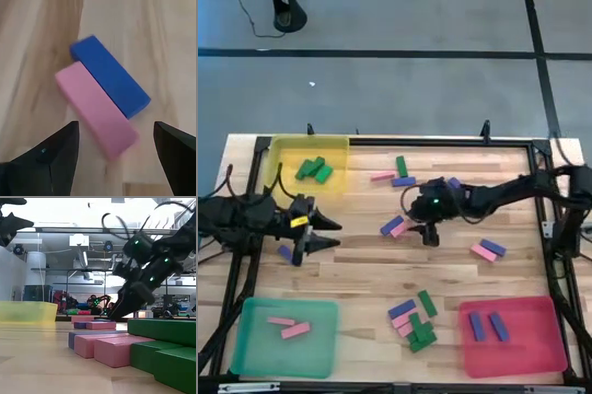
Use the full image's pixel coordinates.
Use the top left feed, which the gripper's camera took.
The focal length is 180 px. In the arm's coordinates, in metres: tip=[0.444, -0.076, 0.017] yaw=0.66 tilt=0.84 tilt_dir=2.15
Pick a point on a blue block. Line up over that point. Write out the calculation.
Blue block: pixel (110, 84)
Going straight down, the gripper lands at: (119, 132)
Offset right in the picture ≈ -0.006 m
Offset up in the picture ≈ 0.036 m
Picture right, in the arm's axes = (cos(yaw), sin(yaw)) = (cos(0.66), sin(0.66)) = (0.790, 0.613)
Picture up, in the arm's axes = (-sin(yaw), cos(yaw)) = (-0.613, 0.790)
Move = offset right × picture right + offset up × picture up = -0.006 × (0.790, 0.613) + 0.036 × (-0.613, 0.790) = (-0.027, 0.025) m
Target = tip + move = (0.444, -0.076) + (-0.027, 0.025) = (0.417, -0.051) m
Length of the move = √((-0.027)² + 0.025²) = 0.037 m
Lined up to begin with (within 0.02 m)? 0.037 ≥ 0.02, so no
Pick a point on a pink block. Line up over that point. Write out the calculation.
Pink block: pixel (96, 118)
Going straight down, the gripper lands at: (119, 132)
Offset right in the picture ≈ -0.015 m
Offset up in the picture ≈ 0.009 m
Picture right, in the arm's axes = (cos(yaw), sin(yaw)) = (cos(0.66), sin(0.66)) = (0.790, 0.613)
Picture up, in the arm's axes = (-sin(yaw), cos(yaw)) = (-0.613, 0.790)
Move = offset right × picture right + offset up × picture up = -0.015 × (0.790, 0.613) + 0.009 × (-0.613, 0.790) = (-0.017, -0.002) m
Target = tip + move = (0.444, -0.076) + (-0.017, -0.002) = (0.427, -0.078) m
Length of the move = √((-0.017)² + (-0.002)²) = 0.017 m
Lined up to begin with (within 0.02 m)? 0.017 < 0.02, so yes
